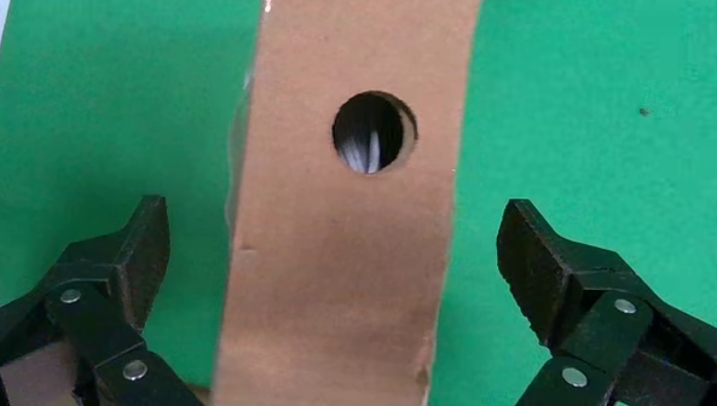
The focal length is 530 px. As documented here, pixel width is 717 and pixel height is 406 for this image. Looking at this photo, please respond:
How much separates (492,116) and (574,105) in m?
0.06

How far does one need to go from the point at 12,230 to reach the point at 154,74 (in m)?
0.16

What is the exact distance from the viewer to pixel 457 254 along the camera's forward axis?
1.278 feet

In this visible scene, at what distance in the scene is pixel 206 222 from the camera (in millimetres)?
376

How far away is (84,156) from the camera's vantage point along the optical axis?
365mm

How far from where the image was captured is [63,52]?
35.9 cm

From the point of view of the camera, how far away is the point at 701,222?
1.288 ft

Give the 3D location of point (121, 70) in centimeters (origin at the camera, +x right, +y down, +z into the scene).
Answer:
(-17.2, -9.6, 36.2)

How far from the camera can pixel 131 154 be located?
0.37 metres

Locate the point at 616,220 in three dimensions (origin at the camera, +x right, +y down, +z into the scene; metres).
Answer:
(0.179, 0.012, 0.389)

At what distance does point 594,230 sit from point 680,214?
61mm

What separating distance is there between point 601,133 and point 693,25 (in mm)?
97

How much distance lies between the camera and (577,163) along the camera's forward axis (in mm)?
387

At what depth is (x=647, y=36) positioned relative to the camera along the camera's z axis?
0.39 metres

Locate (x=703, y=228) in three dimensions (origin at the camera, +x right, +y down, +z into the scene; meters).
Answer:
(0.239, 0.018, 0.393)

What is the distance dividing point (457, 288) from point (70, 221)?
28.6 cm

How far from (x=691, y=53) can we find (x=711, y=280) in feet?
0.52

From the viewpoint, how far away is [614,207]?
38.9 centimetres
